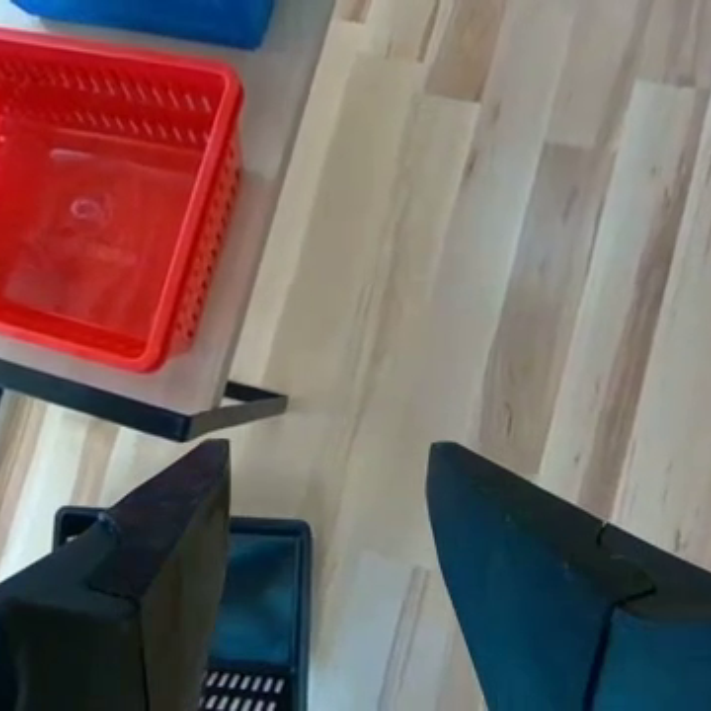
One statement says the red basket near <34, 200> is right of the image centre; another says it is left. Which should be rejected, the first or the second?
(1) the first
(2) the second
1
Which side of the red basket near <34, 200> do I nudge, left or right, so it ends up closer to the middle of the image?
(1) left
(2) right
1
